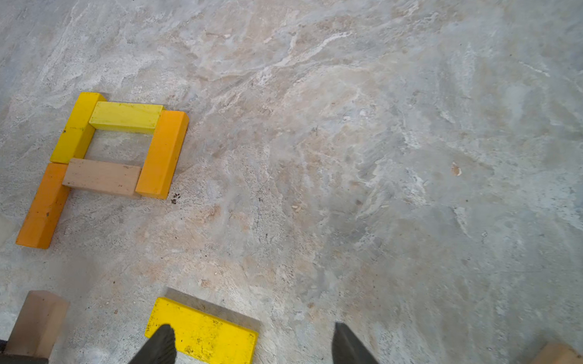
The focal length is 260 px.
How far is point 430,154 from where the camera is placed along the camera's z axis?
265 millimetres

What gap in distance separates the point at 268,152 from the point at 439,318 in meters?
0.192

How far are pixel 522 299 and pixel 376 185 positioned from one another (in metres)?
0.124

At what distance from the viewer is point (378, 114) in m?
0.283

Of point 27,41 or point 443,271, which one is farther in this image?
point 27,41

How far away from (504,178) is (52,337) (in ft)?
1.303

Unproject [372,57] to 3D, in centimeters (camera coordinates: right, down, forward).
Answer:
(8.6, -12.8, 30.9)

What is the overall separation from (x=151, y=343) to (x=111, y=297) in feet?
0.664

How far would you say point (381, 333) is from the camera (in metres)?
0.214

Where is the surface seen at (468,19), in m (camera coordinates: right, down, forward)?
(0.186, -0.163, 0.320)

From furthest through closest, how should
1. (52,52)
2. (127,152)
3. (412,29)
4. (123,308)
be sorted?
(52,52) → (412,29) → (127,152) → (123,308)

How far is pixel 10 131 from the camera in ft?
0.979

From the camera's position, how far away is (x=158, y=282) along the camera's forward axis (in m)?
0.228

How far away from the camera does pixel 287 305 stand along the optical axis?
0.221m

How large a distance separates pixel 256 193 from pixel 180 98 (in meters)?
0.155

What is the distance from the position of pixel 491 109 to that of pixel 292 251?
22.4cm

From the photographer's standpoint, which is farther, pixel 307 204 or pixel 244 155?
pixel 244 155

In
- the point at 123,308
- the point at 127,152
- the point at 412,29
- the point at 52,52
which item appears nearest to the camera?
the point at 123,308

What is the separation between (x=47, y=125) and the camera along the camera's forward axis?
29.9 cm

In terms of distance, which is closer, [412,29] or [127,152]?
[127,152]

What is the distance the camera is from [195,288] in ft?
0.743

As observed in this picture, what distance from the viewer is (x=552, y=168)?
25.7 centimetres

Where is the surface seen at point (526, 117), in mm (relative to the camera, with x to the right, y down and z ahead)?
(208, -54, 275)
